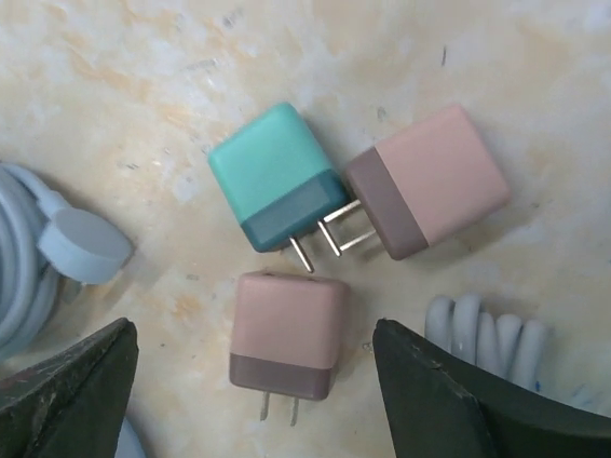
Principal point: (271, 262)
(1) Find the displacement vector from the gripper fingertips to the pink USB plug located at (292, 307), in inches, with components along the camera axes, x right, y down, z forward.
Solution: (0.5, -0.1, 1.1)
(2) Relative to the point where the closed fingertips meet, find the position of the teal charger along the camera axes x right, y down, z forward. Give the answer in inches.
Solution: (0.2, -2.2, 1.0)
